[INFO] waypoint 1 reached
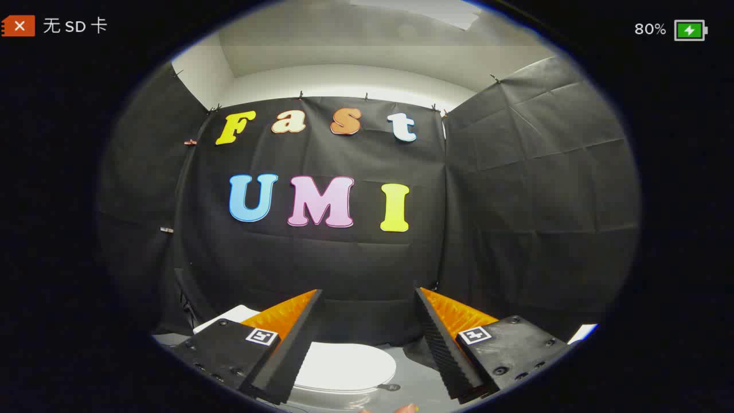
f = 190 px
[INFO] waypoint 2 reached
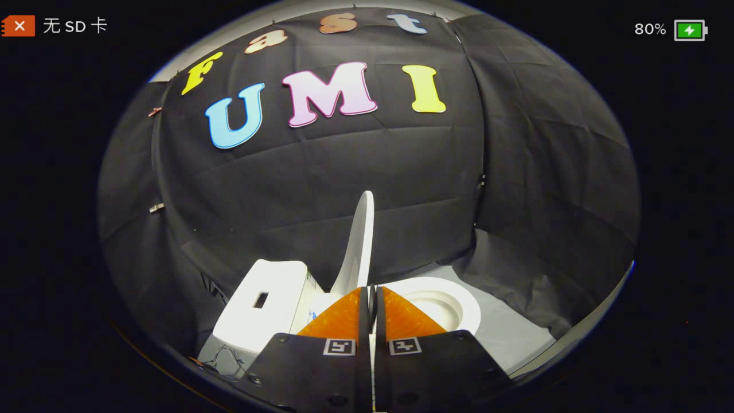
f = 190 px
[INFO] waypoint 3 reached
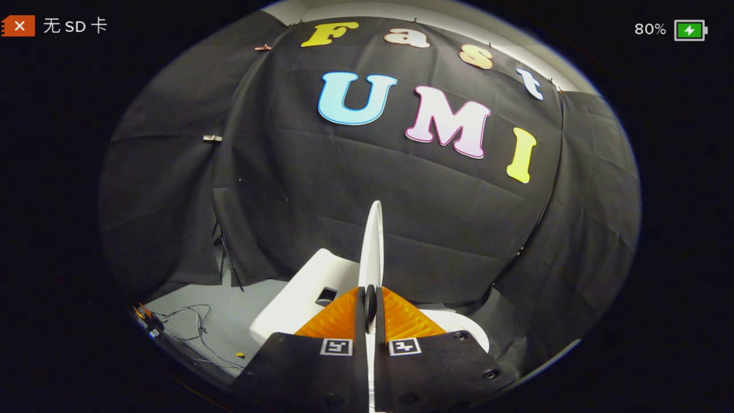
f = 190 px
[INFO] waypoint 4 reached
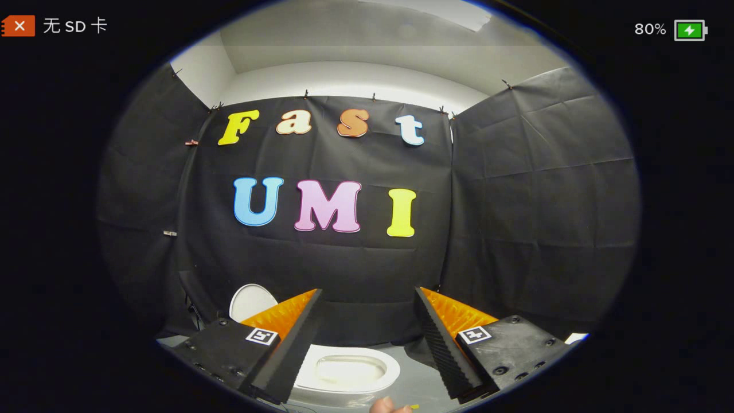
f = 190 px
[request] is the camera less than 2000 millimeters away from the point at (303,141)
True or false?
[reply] True
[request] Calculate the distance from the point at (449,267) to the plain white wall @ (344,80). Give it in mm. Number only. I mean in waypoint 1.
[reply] 2370
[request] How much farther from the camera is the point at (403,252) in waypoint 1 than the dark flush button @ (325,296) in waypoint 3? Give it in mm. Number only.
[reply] 680
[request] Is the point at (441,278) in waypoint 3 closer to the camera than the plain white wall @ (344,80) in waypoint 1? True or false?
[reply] True
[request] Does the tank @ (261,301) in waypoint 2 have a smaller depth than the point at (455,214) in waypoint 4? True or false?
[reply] True
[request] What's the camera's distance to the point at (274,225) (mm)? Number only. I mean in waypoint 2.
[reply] 850
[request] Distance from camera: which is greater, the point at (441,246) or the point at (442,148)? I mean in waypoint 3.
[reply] point at (441,246)
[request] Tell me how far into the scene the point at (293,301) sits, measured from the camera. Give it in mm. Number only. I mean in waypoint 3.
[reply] 317
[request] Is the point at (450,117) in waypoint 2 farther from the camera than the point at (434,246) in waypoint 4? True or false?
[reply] False
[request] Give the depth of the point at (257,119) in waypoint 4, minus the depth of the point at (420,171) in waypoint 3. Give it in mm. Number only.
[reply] 180
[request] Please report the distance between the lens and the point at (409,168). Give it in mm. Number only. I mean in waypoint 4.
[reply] 1119
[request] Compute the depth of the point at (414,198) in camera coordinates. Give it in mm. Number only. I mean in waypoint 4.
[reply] 1104
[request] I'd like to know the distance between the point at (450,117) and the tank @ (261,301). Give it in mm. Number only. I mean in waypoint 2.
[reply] 1126
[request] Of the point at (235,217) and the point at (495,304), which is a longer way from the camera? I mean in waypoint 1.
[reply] point at (235,217)
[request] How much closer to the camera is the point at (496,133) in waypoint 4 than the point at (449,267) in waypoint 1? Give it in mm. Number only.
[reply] 250
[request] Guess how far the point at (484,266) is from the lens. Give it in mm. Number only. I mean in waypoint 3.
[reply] 916
